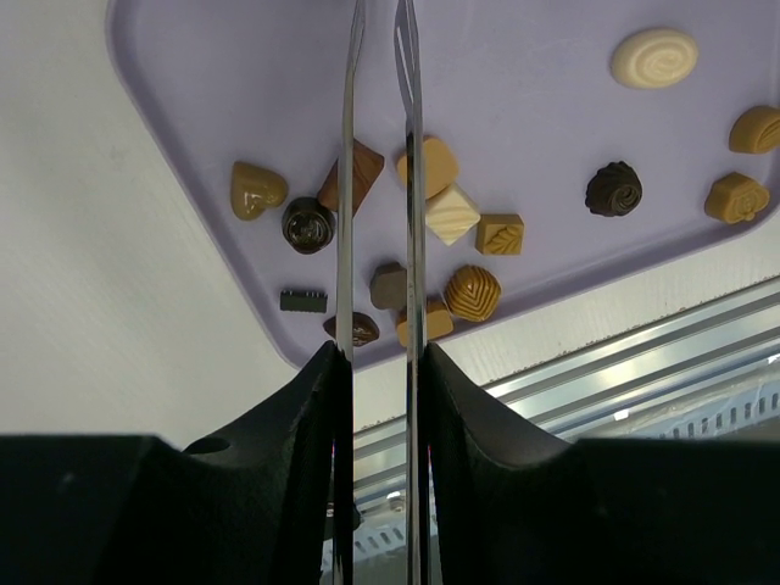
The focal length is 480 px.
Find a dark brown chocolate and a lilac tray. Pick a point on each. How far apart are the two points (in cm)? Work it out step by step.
Dark brown chocolate: at (616, 188), depth: about 24.9 cm
Lilac tray: at (232, 79), depth: about 21.8 cm
Difference in the image plane: about 19.6 cm
Depth difference = 24.9 - 21.8 = 3.1 cm
Distance = sqrt(difference in the image plane^2 + depth difference^2) = sqrt(19.6^2 + 3.1^2) = 19.8 cm
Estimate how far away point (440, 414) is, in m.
0.098
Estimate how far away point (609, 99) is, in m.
0.241
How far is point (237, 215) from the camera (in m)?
0.242
